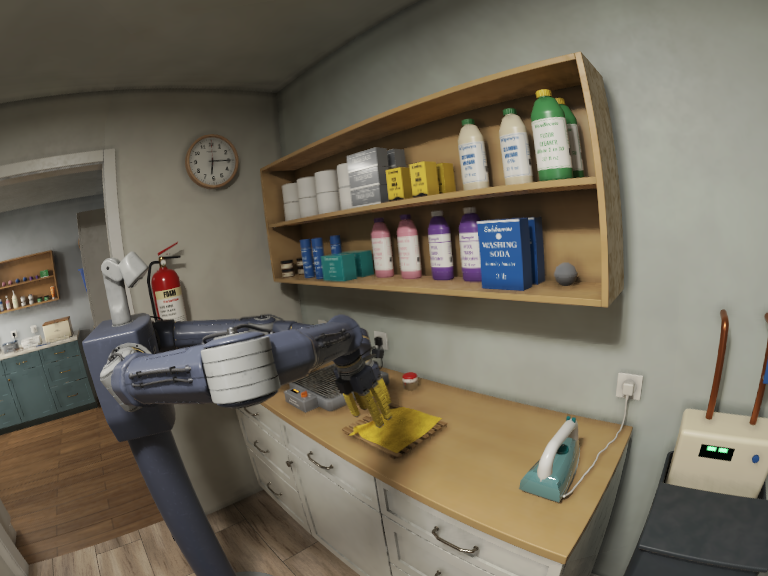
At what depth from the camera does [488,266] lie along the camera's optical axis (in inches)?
41.87

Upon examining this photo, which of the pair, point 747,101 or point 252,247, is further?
point 252,247

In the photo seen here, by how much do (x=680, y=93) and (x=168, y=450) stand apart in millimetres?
1759

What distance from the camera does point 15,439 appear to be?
2.356m

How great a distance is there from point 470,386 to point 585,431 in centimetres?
51.6

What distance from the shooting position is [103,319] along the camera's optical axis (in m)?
2.283

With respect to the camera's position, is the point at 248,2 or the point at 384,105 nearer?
the point at 248,2

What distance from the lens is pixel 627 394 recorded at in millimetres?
933

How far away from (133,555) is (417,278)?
2153 mm

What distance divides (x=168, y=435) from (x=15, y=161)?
1493mm

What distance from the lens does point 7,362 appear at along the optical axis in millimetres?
2488

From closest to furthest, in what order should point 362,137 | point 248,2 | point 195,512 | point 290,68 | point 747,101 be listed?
1. point 747,101
2. point 195,512
3. point 248,2
4. point 362,137
5. point 290,68

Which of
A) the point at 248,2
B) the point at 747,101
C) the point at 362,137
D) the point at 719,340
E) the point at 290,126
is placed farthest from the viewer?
the point at 290,126

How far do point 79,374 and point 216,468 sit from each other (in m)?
2.664

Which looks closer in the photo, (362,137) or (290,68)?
(362,137)

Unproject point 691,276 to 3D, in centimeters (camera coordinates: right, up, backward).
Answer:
(82.9, 3.1, -77.5)

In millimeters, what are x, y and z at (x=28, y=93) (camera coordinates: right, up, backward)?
(-1662, 909, -1015)

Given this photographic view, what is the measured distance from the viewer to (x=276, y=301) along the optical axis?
2.145 m

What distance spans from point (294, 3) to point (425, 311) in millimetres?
1341

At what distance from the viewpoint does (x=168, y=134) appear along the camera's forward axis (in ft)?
5.318

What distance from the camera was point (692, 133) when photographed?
27.11 inches

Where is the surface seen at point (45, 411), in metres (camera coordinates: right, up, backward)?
(-3.722, -1.358, -2.778)

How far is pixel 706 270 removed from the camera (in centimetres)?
73.9
